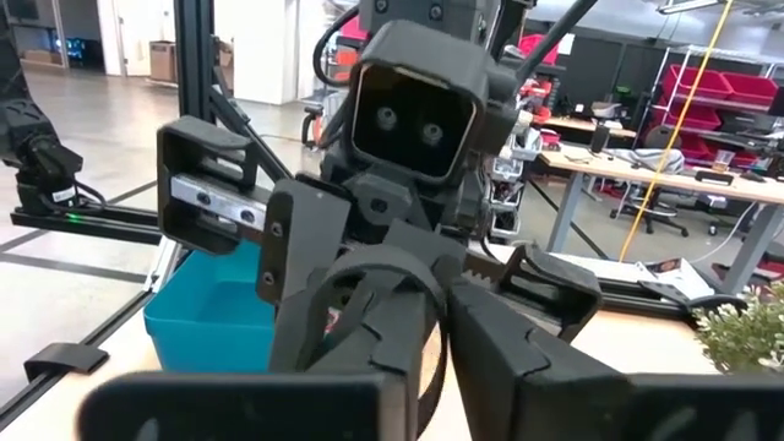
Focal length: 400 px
Prompt: How far forward until the jaws are level with the teal bin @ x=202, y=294?
Response: about 11.7 inches

Prompt: sideways and vertical correction to aim the gripper at the teal bin?
Response: 9.1 inches to the left; 7.1 inches down

